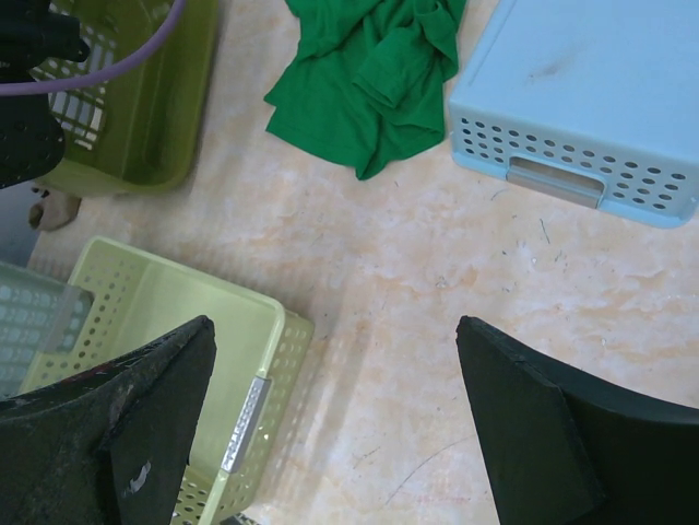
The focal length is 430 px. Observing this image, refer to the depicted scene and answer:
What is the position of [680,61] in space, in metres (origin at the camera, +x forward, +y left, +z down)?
(0.289, -0.226, -0.139)

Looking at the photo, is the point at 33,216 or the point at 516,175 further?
the point at 33,216

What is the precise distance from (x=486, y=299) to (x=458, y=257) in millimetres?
47

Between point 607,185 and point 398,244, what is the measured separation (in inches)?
7.34

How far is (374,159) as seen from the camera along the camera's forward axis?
45.4cm

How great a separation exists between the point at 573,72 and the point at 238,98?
0.421 metres

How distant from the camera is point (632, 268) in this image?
341mm

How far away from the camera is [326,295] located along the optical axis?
44.4 centimetres

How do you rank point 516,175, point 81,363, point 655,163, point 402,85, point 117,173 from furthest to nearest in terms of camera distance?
point 117,173 > point 81,363 > point 402,85 > point 516,175 > point 655,163

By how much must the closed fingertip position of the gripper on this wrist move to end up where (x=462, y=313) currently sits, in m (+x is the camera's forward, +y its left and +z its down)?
(0.236, -0.105, 0.022)

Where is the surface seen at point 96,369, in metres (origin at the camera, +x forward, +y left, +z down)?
(0.096, 0.057, 0.023)

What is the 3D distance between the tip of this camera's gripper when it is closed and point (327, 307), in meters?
0.293

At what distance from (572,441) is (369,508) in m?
0.346

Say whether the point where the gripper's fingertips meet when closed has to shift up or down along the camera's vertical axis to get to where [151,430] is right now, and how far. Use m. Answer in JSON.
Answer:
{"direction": "down", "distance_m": 0.018}

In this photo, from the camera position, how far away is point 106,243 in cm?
49.5

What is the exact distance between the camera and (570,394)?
0.080 meters

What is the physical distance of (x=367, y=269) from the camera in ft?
1.423

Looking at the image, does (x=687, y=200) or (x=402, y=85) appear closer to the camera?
(x=687, y=200)

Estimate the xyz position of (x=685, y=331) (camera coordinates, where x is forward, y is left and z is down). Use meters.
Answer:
(0.316, -0.251, 0.049)

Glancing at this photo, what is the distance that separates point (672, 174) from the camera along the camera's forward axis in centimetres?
29.0

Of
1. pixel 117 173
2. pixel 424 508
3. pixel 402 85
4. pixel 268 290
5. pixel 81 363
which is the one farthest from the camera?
pixel 117 173

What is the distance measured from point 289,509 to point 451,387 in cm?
19.1

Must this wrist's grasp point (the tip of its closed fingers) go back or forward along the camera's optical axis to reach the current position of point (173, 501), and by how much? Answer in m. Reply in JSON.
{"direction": "back", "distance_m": 0.038}

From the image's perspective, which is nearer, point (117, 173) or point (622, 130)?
point (622, 130)

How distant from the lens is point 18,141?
285mm

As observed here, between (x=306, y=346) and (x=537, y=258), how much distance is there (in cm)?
23.2

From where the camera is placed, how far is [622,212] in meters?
0.353
